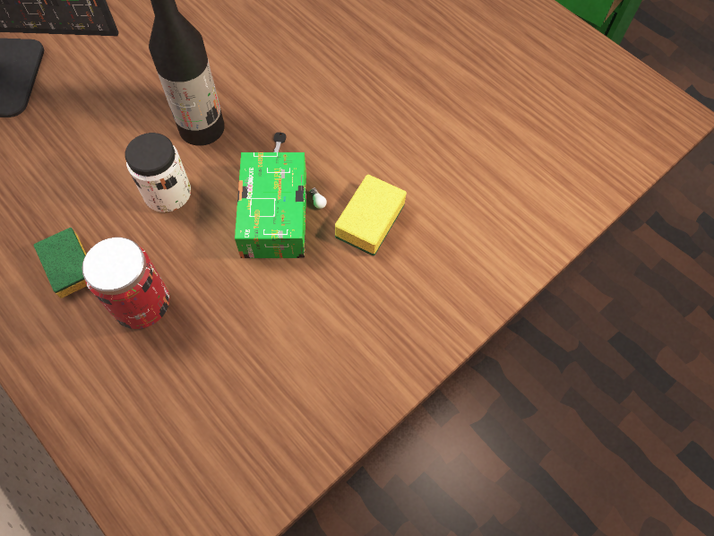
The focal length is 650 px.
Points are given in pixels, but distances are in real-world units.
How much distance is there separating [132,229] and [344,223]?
0.328 metres

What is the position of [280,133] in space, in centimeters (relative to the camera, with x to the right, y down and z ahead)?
(-12.7, -22.4, 107.5)

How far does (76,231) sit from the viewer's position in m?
0.990

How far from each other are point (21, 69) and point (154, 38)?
382mm

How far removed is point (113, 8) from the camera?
3.928ft

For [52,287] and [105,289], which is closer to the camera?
[105,289]

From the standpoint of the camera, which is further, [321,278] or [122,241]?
[321,278]

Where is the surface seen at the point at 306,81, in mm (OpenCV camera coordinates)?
(-88, -326, 1130)

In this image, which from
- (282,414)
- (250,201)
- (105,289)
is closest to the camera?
(105,289)

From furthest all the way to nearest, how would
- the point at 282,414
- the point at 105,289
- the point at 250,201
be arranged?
the point at 250,201
the point at 282,414
the point at 105,289

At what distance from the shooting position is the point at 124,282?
2.661 feet

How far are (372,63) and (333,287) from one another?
1.451ft

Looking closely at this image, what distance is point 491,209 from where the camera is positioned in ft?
3.354

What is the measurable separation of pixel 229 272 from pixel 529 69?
64.2cm

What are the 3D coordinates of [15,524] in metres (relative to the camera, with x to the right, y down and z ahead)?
(-0.440, 0.330, 0.833)

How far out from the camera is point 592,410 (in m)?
1.553

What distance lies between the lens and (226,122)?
42.80 inches

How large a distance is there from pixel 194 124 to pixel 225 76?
16.1 centimetres

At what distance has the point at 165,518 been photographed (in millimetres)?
813

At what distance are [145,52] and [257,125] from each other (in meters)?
0.262

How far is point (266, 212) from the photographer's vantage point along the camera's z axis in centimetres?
93.9

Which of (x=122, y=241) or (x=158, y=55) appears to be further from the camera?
(x=158, y=55)

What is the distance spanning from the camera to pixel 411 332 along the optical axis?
929 millimetres
